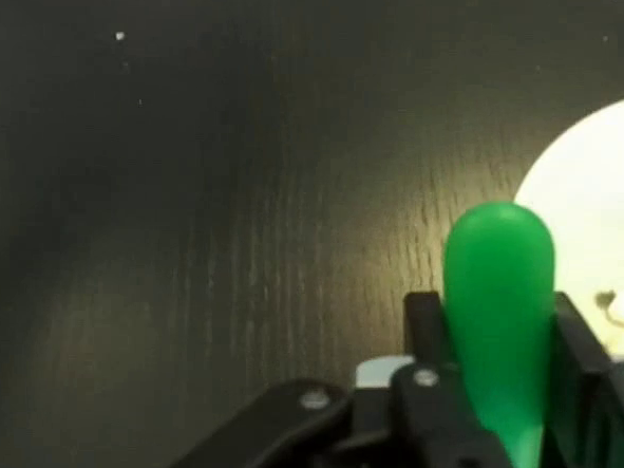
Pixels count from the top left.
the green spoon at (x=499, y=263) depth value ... 14.3 cm.
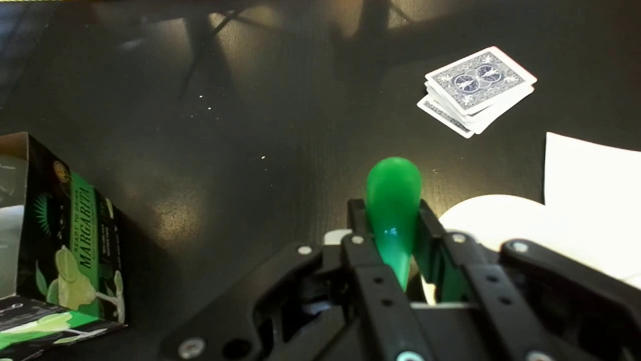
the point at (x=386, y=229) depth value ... 14.9 cm.
